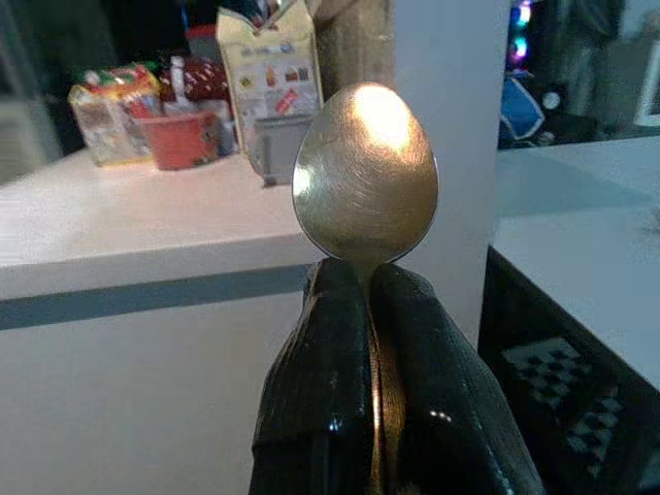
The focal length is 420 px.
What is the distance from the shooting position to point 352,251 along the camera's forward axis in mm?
114

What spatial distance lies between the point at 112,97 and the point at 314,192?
29.38 inches

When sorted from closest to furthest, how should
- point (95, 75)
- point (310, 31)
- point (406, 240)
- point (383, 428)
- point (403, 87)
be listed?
point (383, 428) → point (406, 240) → point (403, 87) → point (310, 31) → point (95, 75)

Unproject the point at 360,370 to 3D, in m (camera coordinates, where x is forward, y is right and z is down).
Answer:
(0.061, 0.004, 0.018)

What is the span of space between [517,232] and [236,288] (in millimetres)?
355

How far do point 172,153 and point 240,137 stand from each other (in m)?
0.108

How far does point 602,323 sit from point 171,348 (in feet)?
1.353

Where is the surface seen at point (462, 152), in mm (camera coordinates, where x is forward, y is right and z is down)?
(372, 115, -83)

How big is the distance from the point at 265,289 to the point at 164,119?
36.0cm

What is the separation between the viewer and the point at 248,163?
2.195ft

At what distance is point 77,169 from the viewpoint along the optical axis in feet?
2.471

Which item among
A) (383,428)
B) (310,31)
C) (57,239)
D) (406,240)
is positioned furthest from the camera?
(310,31)

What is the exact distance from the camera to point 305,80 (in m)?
0.647

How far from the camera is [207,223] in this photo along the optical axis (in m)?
0.437

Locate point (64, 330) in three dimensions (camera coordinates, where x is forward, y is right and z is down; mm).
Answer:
(420, -267, 84)

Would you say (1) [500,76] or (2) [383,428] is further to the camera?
(1) [500,76]

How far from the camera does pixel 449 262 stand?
425mm

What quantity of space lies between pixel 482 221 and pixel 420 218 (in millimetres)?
318

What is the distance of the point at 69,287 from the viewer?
388 millimetres

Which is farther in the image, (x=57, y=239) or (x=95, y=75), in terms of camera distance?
(x=95, y=75)

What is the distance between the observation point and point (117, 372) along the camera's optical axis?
1.476 ft

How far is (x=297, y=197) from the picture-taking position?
118 mm

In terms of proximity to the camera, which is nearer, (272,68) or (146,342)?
(146,342)
